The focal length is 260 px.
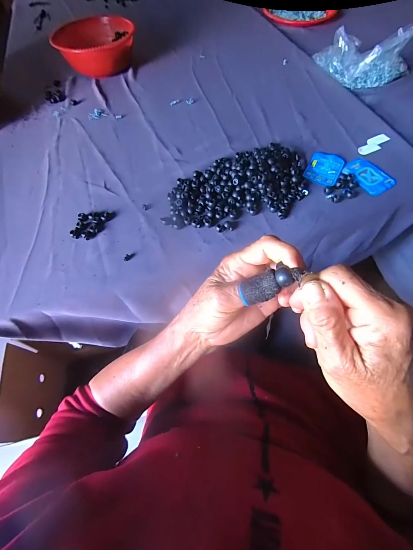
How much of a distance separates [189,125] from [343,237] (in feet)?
1.491

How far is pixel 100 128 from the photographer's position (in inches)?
26.78

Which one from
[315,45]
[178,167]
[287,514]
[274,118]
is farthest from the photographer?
[315,45]

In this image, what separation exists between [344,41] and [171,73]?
47.2 cm

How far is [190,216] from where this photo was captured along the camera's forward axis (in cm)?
49.6

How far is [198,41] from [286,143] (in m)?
0.613

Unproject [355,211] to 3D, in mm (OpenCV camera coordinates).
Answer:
(282, -121, 495)

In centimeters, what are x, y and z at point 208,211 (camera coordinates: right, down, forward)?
(0.5, -12.0, 49.7)

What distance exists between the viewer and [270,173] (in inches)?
20.00

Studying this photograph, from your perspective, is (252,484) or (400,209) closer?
(252,484)

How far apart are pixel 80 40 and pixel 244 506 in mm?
1161

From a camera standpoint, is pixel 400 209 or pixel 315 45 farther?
pixel 315 45

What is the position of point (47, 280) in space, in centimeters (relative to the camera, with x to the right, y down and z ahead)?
(-27.5, 1.0, 45.6)

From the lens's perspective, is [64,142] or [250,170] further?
[64,142]

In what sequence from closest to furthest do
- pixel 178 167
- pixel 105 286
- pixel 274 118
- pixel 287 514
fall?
pixel 287 514, pixel 105 286, pixel 178 167, pixel 274 118

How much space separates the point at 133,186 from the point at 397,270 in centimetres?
69.1

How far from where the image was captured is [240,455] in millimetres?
223

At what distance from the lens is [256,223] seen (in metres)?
0.487

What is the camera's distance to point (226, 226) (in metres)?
0.478

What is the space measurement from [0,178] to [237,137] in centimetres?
54.2

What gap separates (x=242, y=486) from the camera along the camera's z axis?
197 mm

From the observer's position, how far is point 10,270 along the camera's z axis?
471 mm

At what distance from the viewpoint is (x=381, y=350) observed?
0.153 m
